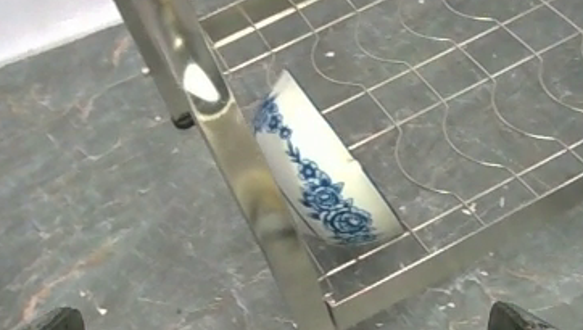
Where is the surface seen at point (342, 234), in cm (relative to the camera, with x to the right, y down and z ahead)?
(2.8, 3.9, 38.3)

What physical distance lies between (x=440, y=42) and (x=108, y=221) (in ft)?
1.01

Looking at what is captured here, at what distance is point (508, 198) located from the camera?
1.567ft

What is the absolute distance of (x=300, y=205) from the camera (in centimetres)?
37.6

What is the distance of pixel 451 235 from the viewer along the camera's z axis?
469 millimetres

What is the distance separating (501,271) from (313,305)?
0.486 ft

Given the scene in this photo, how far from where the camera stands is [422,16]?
61.8 cm

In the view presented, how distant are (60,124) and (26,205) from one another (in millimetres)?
89

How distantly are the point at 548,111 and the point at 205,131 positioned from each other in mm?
319

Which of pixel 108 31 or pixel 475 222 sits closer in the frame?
pixel 475 222

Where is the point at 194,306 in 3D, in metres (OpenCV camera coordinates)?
(-0.067, 0.098, 0.474)

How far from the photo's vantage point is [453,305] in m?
0.44

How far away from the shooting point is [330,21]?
638mm

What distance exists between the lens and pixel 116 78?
25.69 inches

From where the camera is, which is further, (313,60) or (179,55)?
(313,60)

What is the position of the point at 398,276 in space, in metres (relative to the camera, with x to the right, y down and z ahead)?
(0.059, 0.061, 0.377)

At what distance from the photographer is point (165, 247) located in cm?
51.3

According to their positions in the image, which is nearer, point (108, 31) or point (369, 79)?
point (369, 79)

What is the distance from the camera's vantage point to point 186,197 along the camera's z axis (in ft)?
1.77

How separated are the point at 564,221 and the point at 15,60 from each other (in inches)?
21.06

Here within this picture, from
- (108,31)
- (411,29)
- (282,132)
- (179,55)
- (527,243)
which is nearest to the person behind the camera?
(179,55)

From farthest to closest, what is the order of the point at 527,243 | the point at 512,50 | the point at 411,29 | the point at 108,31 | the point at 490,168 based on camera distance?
the point at 108,31 > the point at 411,29 > the point at 512,50 > the point at 490,168 > the point at 527,243

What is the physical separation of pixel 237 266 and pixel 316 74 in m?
0.19
